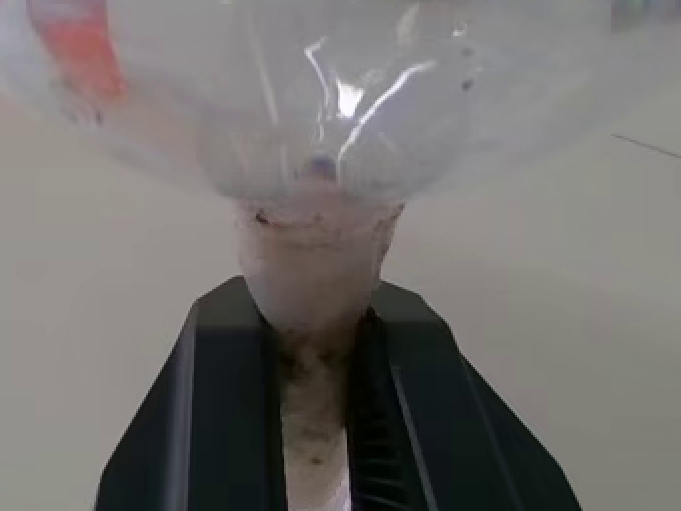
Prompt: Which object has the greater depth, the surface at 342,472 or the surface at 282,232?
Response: the surface at 342,472

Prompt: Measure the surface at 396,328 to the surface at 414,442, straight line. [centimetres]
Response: 1.5 cm

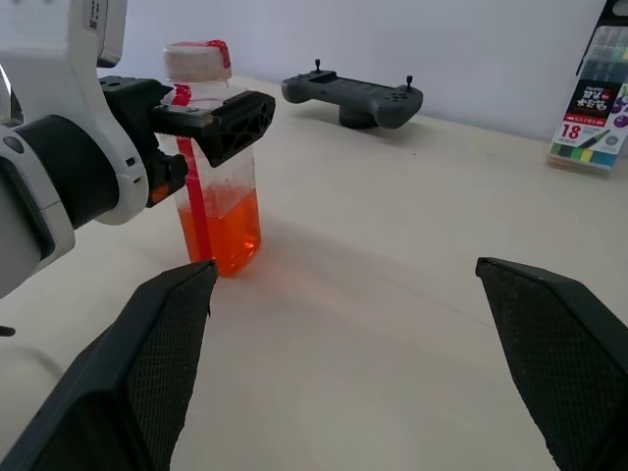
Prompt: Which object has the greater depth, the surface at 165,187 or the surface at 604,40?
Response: the surface at 604,40

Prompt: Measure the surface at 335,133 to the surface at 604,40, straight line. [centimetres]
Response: 32.7 cm

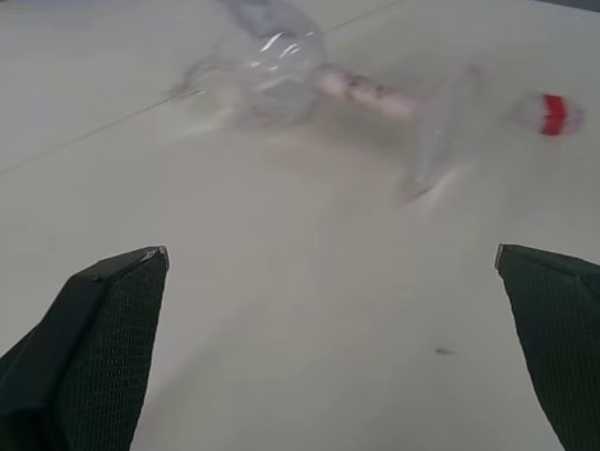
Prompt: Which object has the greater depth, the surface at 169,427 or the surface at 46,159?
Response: the surface at 46,159

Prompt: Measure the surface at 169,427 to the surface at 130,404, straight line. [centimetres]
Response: 7.4 cm

